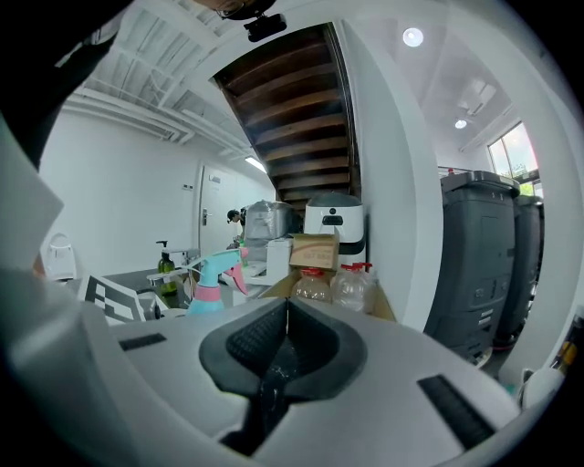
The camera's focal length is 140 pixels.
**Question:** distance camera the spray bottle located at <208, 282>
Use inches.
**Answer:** 5.8 inches.

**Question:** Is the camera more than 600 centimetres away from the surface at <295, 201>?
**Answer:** Nope.

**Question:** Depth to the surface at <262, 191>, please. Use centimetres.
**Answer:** 388.2 centimetres.

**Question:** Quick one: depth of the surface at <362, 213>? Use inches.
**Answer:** 43.9 inches.

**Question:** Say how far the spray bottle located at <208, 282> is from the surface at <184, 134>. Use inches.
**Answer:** 106.6 inches.

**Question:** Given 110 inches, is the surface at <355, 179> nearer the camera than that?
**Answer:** Yep.

